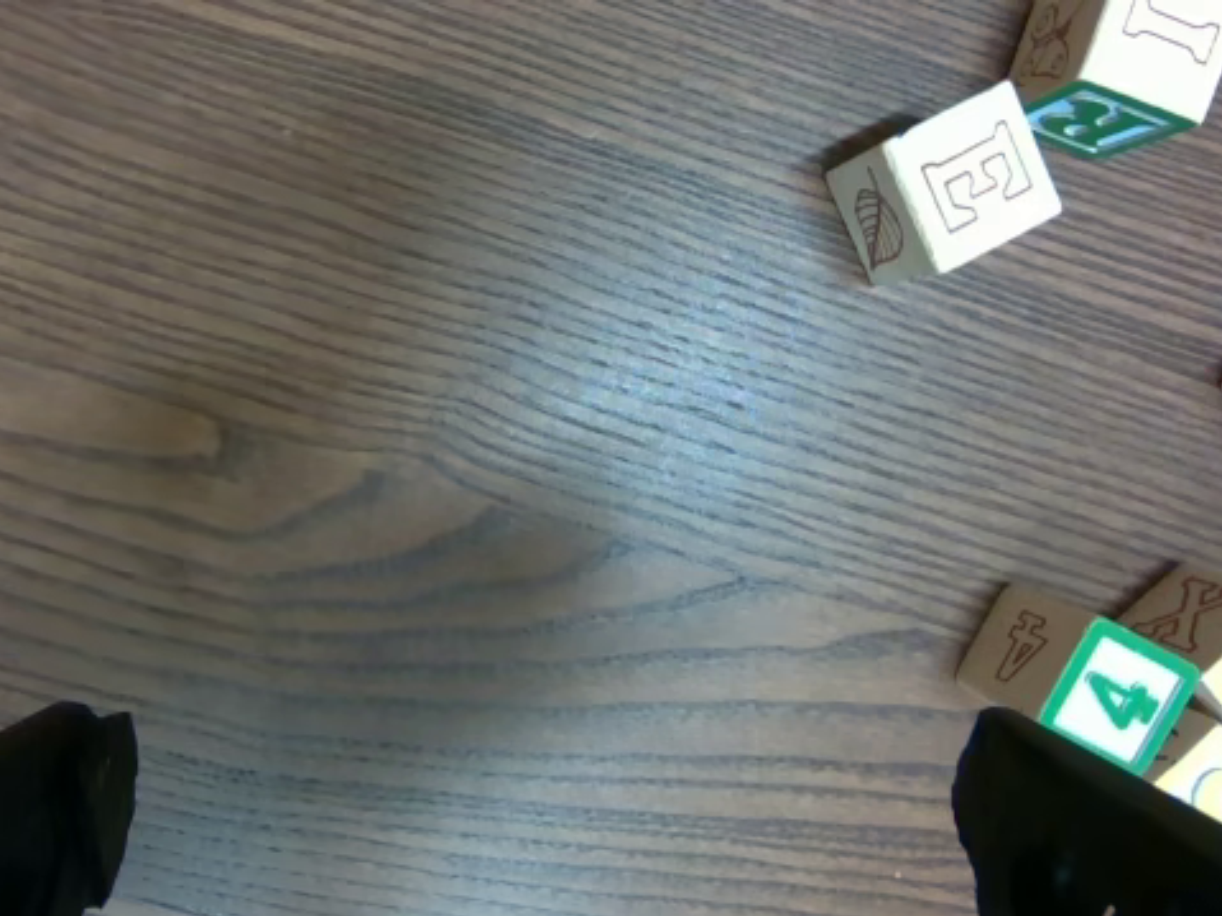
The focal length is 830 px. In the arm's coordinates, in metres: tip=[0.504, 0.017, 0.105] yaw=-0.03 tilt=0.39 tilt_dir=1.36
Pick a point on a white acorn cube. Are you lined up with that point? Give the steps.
White acorn cube: at (945, 192)
Going straight down, the gripper lands at: (475, 567)
Gap right in the picture: about 0.096 m
Gap up in the picture: about 0.086 m
Picture right, in the arm's axes = (cos(yaw), sin(yaw)) = (cos(-0.03), sin(-0.03)) = (1.000, -0.030)
Picture up, in the arm's axes = (-sin(yaw), cos(yaw)) = (0.030, 1.000)
Move = gap right * picture right + gap up * picture up = 0.096 * (1.000, -0.030) + 0.086 * (0.030, 1.000) = (0.099, 0.083) m
New position = tip + move = (0.504, 0.017) + (0.099, 0.083) = (0.603, 0.100) m
Distance to move = sqrt(0.099^2 + 0.083^2) = 0.129 m
Lined up (within 0.02 m)? 0.129 >= 0.02, so no
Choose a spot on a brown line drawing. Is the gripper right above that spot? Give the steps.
Brown line drawing: at (1029, 639)
Going straight down, the gripper lands at: (475, 567)
Gap right in the picture: about 0.132 m
Gap up in the picture: about -0.014 m
Picture right, in the arm's axes = (cos(yaw), sin(yaw)) = (cos(-0.03), sin(-0.03)) = (1.000, -0.030)
Picture up, in the arm's axes = (-sin(yaw), cos(yaw)) = (0.030, 1.000)
Move = gap right * picture right + gap up * picture up = 0.132 * (1.000, -0.030) + (-0.014) * (0.030, 1.000) = (0.132, -0.018) m
New position = tip + move = (0.504, 0.017) + (0.132, -0.018) = (0.636, -0.001) m
Distance to move = sqrt(0.132^2 + (-0.018)^2) = 0.133 m
Lined up (within 0.02 m)? 0.133 >= 0.02, so no
